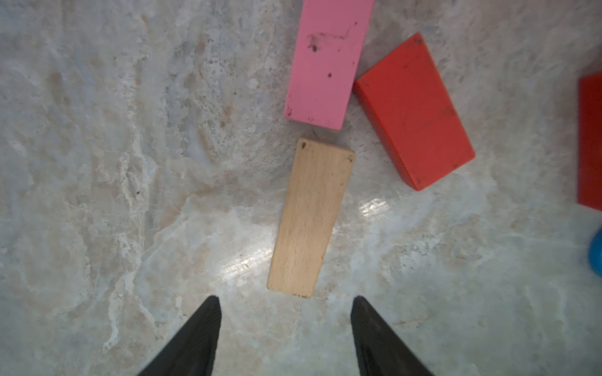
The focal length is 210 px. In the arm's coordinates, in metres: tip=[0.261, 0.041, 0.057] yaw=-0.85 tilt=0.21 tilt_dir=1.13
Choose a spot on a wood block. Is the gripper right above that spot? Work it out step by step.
Wood block: pixel (310, 217)
Where the gripper would land: (294, 259)
Gap right in the picture: about 0.010 m
Gap up in the picture: about 0.026 m
Picture right, in the arm's axes = (cos(yaw), sin(yaw)) = (cos(-0.85), sin(-0.85)) = (0.660, -0.751)
Picture up, in the arm's axes = (-sin(yaw), cos(yaw)) = (0.751, 0.660)
Move = gap right * picture right + gap up * picture up = 0.010 * (0.660, -0.751) + 0.026 * (0.751, 0.660) = (0.026, 0.010) m
Goal = tip + move = (0.261, 0.041) + (0.026, 0.010) = (0.287, 0.051) m
Distance to move = sqrt(0.026^2 + 0.010^2) = 0.028 m
Lined up (within 0.02 m)? 0.028 >= 0.02, so no
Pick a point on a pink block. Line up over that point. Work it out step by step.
Pink block: pixel (327, 62)
Where the gripper would land: (294, 259)
Gap right in the picture: about 0.014 m
Gap up in the picture: about 0.099 m
Picture right, in the arm's axes = (cos(yaw), sin(yaw)) = (cos(-0.85), sin(-0.85)) = (0.660, -0.751)
Picture up, in the arm's axes = (-sin(yaw), cos(yaw)) = (0.751, 0.660)
Move = gap right * picture right + gap up * picture up = 0.014 * (0.660, -0.751) + 0.099 * (0.751, 0.660) = (0.084, 0.055) m
Goal = tip + move = (0.261, 0.041) + (0.084, 0.055) = (0.345, 0.096) m
Distance to move = sqrt(0.084^2 + 0.055^2) = 0.100 m
Lined up before moving (within 0.02 m)? 0.100 >= 0.02, so no
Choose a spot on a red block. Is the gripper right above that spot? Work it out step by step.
Red block: pixel (413, 110)
Where the gripper would land: (294, 259)
Gap right in the picture: about 0.055 m
Gap up in the picture: about 0.081 m
Picture right, in the arm's axes = (cos(yaw), sin(yaw)) = (cos(-0.85), sin(-0.85)) = (0.660, -0.751)
Picture up, in the arm's axes = (-sin(yaw), cos(yaw)) = (0.751, 0.660)
Move = gap right * picture right + gap up * picture up = 0.055 * (0.660, -0.751) + 0.081 * (0.751, 0.660) = (0.097, 0.012) m
Goal = tip + move = (0.261, 0.041) + (0.097, 0.012) = (0.358, 0.053) m
Distance to move = sqrt(0.097^2 + 0.012^2) = 0.098 m
Lined up (within 0.02 m)? 0.098 >= 0.02, so no
